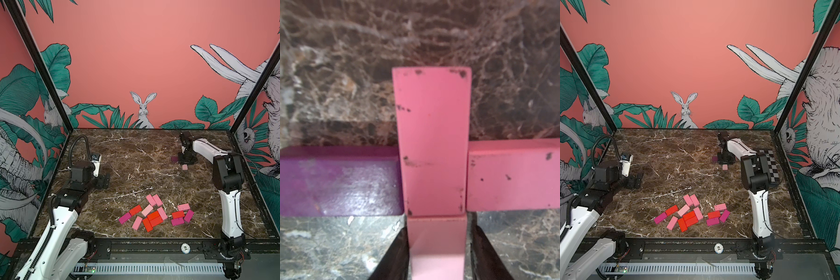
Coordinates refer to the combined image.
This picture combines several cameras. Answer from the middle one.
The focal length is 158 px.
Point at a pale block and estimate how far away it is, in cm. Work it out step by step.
Pixel: (436, 254)
Endpoints: (409, 250), (465, 247)
Size in pixels = √((465 − 409)² + (250 − 247)²) = 56 px
Physical size ≈ 2.9 cm
Distance from the camera = focal length × physical size ÷ size in pixels = 158 × 2.9 ÷ 56 = 8.2 cm
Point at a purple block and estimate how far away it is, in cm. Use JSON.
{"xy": [333, 182], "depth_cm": 7.0}
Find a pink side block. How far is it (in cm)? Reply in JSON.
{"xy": [535, 174], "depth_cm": 7.0}
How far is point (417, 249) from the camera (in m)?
0.08
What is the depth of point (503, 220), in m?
0.10
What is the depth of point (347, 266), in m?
0.10
